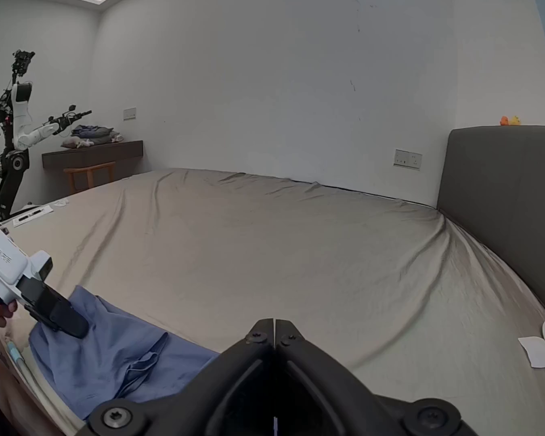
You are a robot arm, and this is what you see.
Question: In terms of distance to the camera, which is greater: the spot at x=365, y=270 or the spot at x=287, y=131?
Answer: The spot at x=287, y=131.

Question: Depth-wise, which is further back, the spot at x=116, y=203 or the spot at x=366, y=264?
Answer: The spot at x=116, y=203.

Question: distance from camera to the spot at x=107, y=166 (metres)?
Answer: Roughly 1.39 m.

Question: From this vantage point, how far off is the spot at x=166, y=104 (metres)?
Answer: Roughly 1.54 m.

